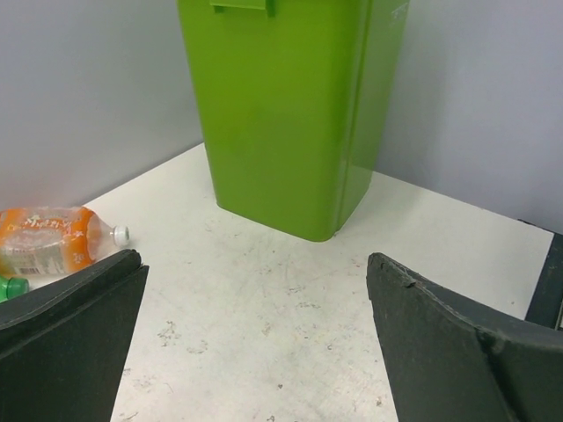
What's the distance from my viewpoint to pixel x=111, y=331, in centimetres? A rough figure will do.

Pixel x=111, y=331 sits about 12 centimetres away.

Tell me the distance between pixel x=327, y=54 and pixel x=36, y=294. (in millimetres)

The distance is about 397 millimetres.

